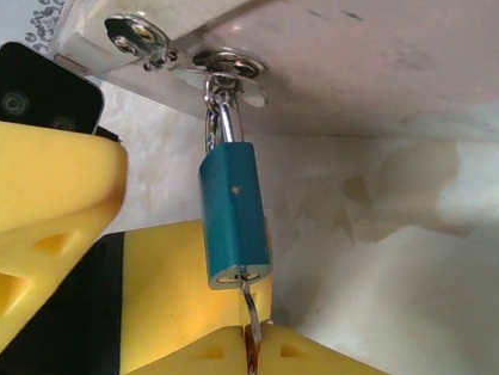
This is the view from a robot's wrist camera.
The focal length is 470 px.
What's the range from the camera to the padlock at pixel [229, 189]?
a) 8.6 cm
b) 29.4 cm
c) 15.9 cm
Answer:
a
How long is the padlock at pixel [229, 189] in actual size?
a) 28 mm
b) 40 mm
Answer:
b
